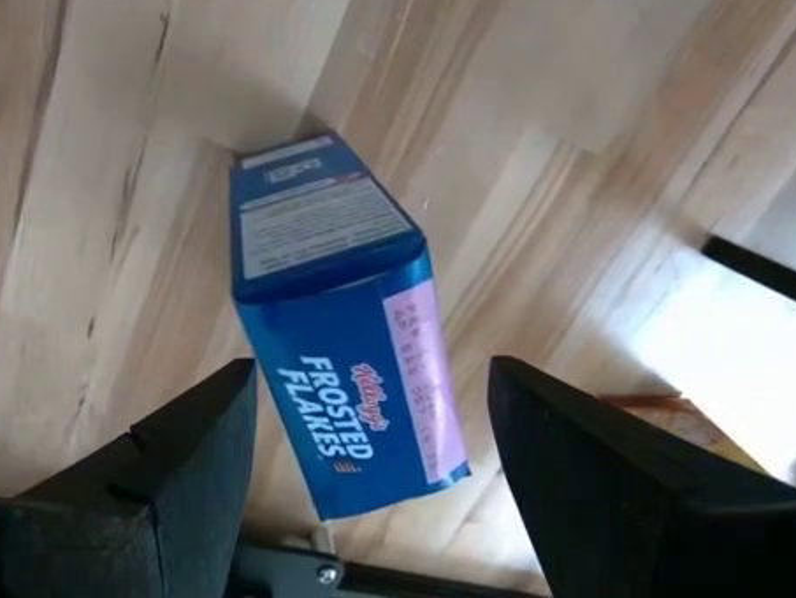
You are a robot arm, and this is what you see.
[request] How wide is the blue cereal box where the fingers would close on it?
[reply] Approximately 4.0 cm.
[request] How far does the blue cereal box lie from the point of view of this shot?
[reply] That's 11.8 cm.
